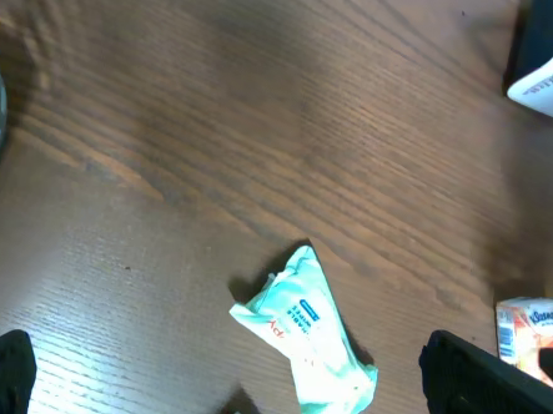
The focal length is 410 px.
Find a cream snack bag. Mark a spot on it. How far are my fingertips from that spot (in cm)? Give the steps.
Where the fingertips would meet: pixel (220, 355), depth ≈ 9.5 cm
Cream snack bag: pixel (291, 317), depth ≈ 27.5 cm
Ahead = object depth − fingertip depth = 27.5 − 9.5 = 18.0 cm
Right of the fingertips ≈ 4.7 cm
Down from the fingertips ≈ 3.7 cm
Straight-line distance = √(ahead² + right² + down²) = √(18.0² + 4.7² + 3.7²) = 19.0 cm
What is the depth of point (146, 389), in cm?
28.6
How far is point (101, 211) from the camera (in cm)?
28.7
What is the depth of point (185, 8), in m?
0.309
